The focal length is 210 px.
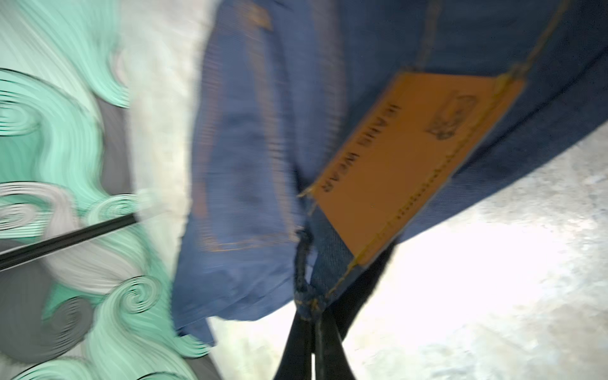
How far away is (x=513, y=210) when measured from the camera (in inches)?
4.54

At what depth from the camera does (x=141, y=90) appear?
393 mm

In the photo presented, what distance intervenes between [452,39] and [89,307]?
3.163ft

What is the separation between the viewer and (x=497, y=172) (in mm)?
113

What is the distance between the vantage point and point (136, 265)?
2.331 ft

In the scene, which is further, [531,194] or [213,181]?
[213,181]

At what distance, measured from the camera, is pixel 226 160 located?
201 mm

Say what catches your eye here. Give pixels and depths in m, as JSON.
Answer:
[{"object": "trousers", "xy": [262, 164], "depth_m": 0.184}]

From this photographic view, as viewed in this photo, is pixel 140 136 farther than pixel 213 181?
Yes

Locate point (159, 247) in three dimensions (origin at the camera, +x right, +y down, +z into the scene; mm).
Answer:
(-405, 150, 582)

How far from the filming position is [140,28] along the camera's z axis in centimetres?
33.0

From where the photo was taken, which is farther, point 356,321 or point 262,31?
point 356,321

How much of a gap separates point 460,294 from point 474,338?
3.1cm

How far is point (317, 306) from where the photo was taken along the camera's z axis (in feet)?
0.276

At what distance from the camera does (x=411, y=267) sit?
0.159 meters

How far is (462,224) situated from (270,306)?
250 mm

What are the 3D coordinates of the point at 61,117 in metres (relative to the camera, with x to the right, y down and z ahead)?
(-0.560, -0.150, 0.483)

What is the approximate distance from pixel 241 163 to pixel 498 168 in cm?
18.1
